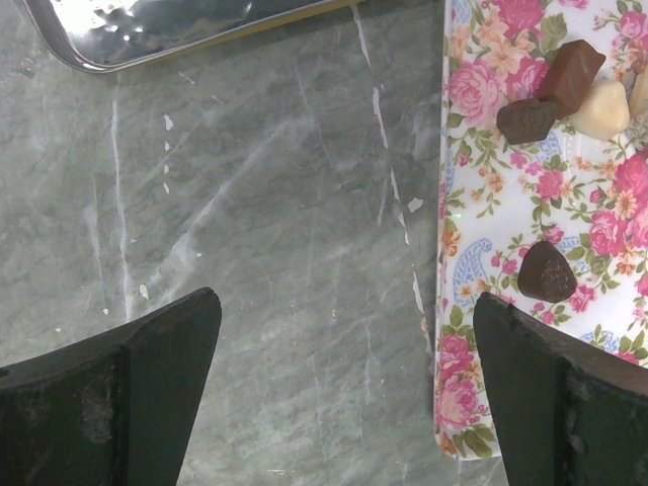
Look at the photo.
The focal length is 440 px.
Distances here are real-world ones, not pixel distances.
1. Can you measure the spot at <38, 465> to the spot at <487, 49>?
9.5 inches.
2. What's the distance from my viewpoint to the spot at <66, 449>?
3.0 inches.
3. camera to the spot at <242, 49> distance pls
8.3 inches.
